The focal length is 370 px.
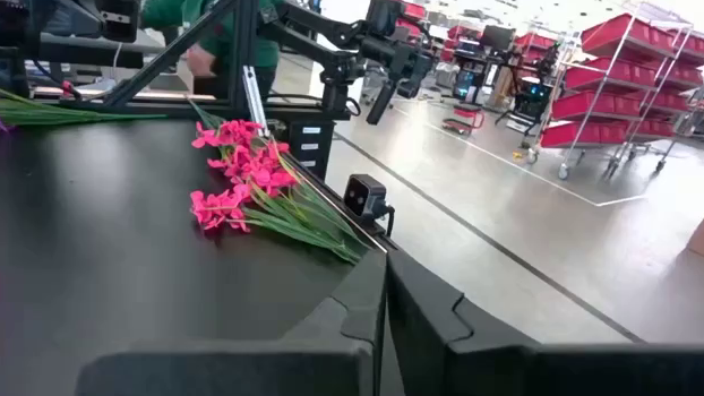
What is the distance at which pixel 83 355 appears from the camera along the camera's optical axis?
0.797ft

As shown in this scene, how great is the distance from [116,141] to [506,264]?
2.207 metres

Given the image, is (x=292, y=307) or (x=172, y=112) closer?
(x=292, y=307)

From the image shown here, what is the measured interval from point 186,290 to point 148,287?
3.0 cm

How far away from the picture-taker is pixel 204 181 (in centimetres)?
49.4

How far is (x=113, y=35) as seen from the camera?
0.523 meters

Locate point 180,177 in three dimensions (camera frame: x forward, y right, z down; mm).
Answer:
(491, -230, -28)

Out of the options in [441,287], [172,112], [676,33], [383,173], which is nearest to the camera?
[441,287]

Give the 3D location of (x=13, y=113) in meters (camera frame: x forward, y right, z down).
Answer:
(0.519, -0.482, -0.120)

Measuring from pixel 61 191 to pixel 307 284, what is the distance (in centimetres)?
30.0

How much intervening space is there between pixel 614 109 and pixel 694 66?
3.264 feet

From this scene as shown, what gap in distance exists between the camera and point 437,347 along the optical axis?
61 mm

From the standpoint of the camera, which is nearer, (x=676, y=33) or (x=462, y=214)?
(x=462, y=214)

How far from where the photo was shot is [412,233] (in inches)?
93.22

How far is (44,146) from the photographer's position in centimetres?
49.0

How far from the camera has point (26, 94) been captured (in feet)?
1.898

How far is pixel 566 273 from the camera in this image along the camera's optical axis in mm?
2293

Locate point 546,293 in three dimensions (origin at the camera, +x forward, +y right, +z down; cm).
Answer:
(205.1, 109.8, 54.1)

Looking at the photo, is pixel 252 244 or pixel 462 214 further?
pixel 462 214

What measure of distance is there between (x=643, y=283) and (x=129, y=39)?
2.994 m

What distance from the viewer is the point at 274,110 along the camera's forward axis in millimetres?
830

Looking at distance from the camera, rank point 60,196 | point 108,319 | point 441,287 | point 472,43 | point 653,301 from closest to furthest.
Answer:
point 441,287, point 108,319, point 60,196, point 653,301, point 472,43

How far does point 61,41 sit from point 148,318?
92.0 cm
